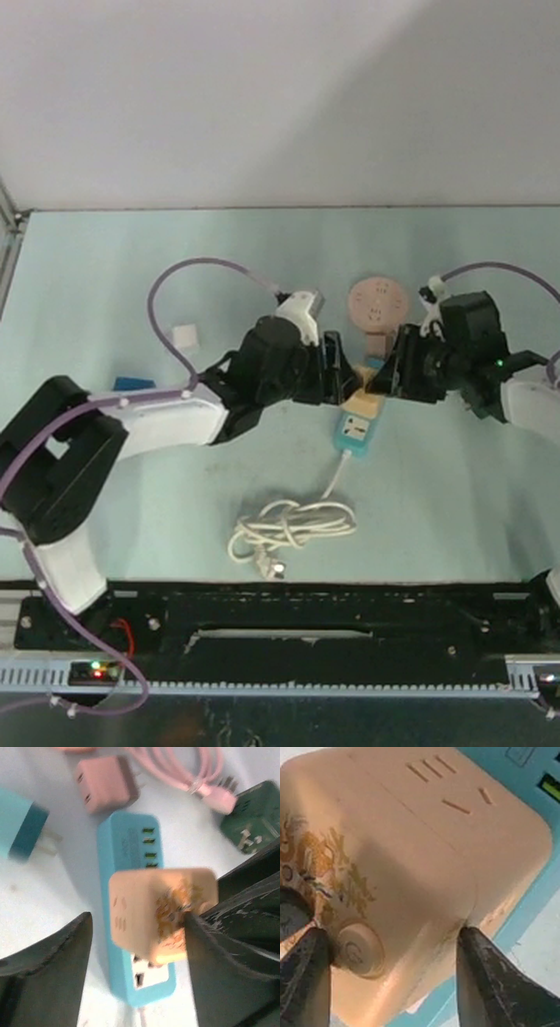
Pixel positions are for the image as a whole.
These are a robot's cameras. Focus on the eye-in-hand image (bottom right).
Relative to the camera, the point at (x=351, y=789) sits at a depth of 14 cm.
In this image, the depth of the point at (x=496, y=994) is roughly 10 cm.
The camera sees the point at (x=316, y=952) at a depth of 13 cm.
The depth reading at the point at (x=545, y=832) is 16 cm.
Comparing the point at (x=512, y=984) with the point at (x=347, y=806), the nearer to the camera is the point at (x=512, y=984).
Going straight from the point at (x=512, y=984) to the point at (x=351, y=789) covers 6 cm.
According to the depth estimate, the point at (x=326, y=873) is 14 cm from the camera.
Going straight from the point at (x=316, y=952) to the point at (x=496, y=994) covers 4 cm.
